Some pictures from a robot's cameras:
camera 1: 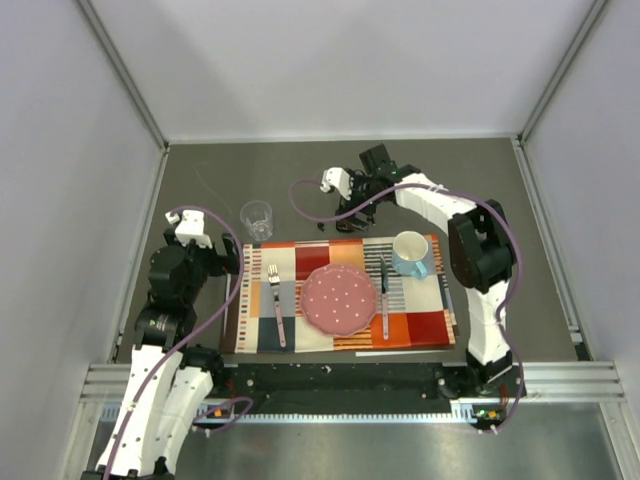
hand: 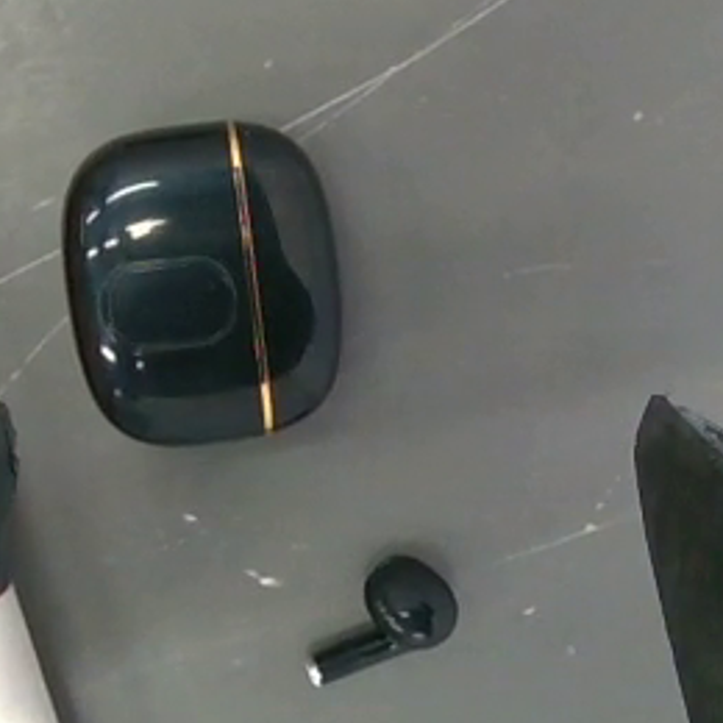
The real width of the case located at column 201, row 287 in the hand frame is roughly 43mm.
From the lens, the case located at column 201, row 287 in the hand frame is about 175mm away.
